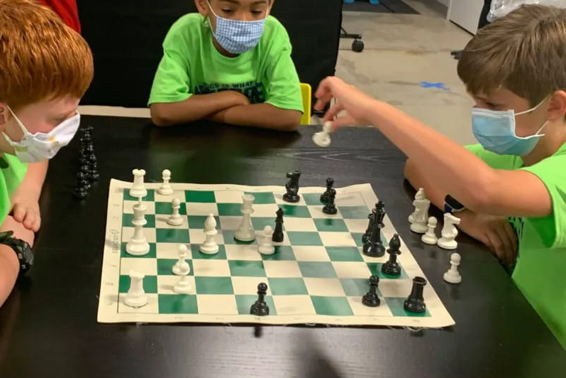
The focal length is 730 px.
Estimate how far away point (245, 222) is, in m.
1.423
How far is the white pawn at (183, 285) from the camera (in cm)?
121.0
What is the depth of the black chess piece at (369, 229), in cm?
143.3
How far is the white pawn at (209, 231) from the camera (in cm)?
137.0
